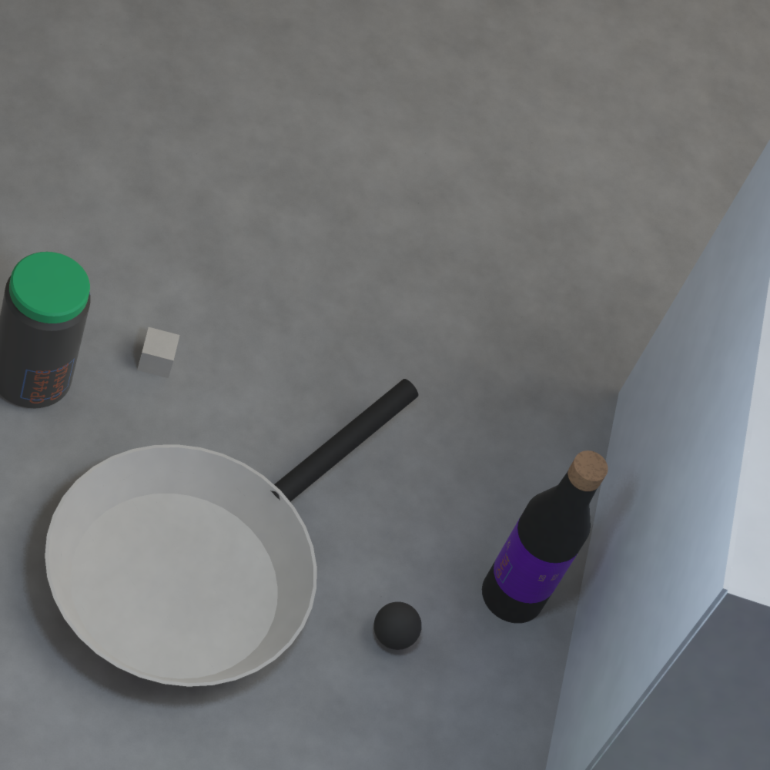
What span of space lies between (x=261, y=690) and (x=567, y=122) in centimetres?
77.9

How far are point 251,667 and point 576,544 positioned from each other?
0.30m

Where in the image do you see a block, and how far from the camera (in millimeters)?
[158,353], 2120 millimeters

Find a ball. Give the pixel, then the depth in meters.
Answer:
(397, 625), 2.011 meters

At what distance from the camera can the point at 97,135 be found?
2284 mm

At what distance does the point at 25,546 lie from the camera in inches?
79.13

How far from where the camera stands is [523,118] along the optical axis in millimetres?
2437

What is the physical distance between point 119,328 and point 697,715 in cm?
71.5

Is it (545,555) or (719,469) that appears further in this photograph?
(545,555)

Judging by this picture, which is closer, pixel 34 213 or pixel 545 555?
pixel 545 555

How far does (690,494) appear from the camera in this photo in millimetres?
1801

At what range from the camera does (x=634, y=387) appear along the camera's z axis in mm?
2188

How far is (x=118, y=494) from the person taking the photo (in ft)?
6.72

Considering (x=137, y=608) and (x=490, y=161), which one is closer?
(x=137, y=608)

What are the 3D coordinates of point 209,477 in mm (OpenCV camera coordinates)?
(-159, 83, 2066)

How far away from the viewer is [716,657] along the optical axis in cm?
167.0

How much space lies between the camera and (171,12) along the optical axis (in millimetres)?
2399

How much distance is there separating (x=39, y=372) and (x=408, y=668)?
423mm

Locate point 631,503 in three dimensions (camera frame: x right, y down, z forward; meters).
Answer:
(0.219, 0.105, 2.019)
